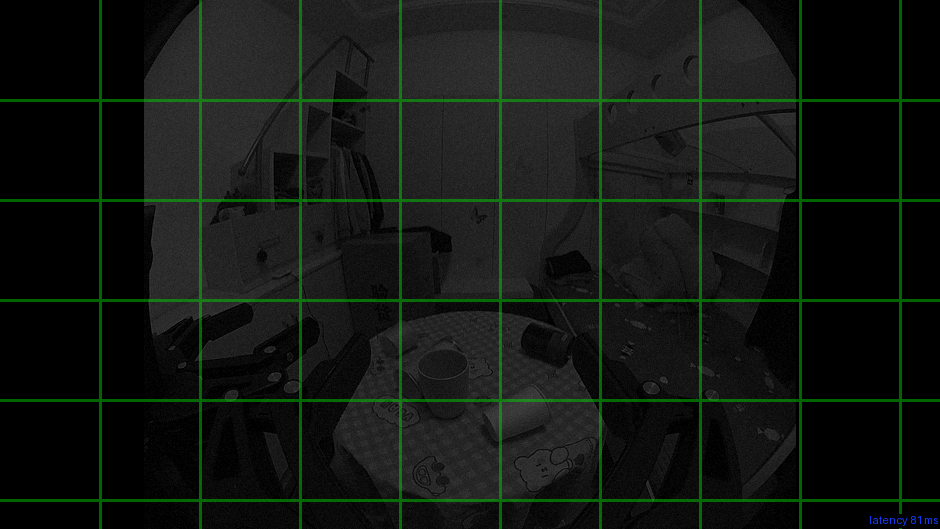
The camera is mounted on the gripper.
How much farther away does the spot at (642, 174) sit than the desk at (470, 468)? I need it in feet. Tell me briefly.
4.6 feet more distance.

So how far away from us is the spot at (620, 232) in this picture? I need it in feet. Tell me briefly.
About 6.0 feet from the camera.

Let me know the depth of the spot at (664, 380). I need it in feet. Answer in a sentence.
The spot at (664, 380) sits about 2.2 feet away.

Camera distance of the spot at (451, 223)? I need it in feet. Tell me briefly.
Maybe 6.3 feet.

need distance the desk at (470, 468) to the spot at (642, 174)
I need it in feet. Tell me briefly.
About 7.5 feet apart.

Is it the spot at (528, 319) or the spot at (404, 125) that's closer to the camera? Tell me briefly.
The spot at (528, 319), by the look of it.

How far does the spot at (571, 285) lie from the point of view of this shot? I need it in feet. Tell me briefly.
About 5.5 feet from the camera.

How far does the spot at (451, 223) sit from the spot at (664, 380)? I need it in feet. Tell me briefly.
About 5.6 feet apart.

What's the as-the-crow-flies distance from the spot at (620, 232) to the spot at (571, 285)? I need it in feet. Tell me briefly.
Best guess: 2.3 feet.

